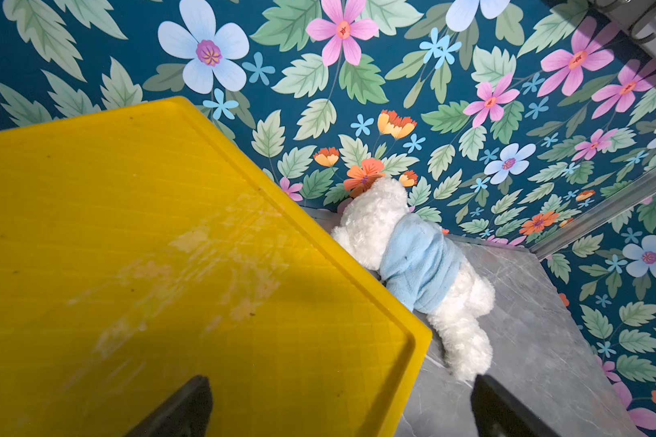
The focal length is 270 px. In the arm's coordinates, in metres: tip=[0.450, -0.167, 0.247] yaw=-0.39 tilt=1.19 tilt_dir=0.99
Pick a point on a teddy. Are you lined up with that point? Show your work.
Teddy: at (420, 265)
Going straight down, the gripper lands at: (334, 394)
Error right in the picture ≈ 0.181 m
Error up in the picture ≈ 0.185 m
Picture right, in the arm's axes = (cos(yaw), sin(yaw)) = (cos(-0.39), sin(-0.39)) = (0.925, -0.380)
Picture up, in the arm's axes = (-sin(yaw), cos(yaw)) = (0.380, 0.925)
Move = error right × picture right + error up × picture up = 0.181 × (0.925, -0.380) + 0.185 × (0.380, 0.925) = (0.238, 0.102) m
Target = tip + move = (0.450, -0.167) + (0.238, 0.102) = (0.688, -0.065) m
Distance to move = √(0.238² + 0.102²) = 0.259 m
Lined up (within 0.02 m)? 0.259 ≥ 0.02, so no
